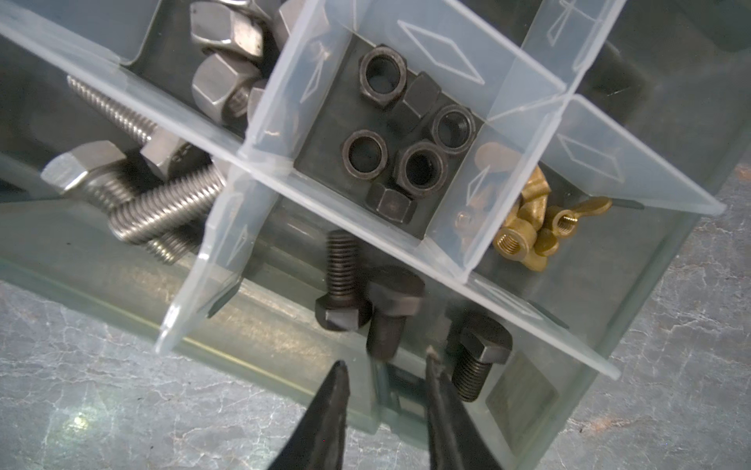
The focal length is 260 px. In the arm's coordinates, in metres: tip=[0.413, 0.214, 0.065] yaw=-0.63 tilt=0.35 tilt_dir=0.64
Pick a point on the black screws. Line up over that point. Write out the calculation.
Black screws: pixel (346, 292)
Where the gripper would land: (385, 341)
Gap right in the image ≈ -0.018 m
Gap up in the image ≈ 0.019 m
Image right, in the arm's axes = (cos(yaw), sin(yaw)) = (cos(-0.63), sin(-0.63)) = (0.808, -0.589)
Image up, in the arm's axes = (-sin(yaw), cos(yaw)) = (0.589, 0.808)
Move = gap right × image right + gap up × image up = -0.018 × (0.808, -0.589) + 0.019 × (0.589, 0.808) = (-0.003, 0.026) m
New position = tip + move = (0.413, 0.214) + (-0.003, 0.026) = (0.410, 0.240) m
Distance to move = √((-0.003)² + 0.026²) = 0.026 m
Lined up before the move (within 0.02 m)? 0.026 ≥ 0.02, so no
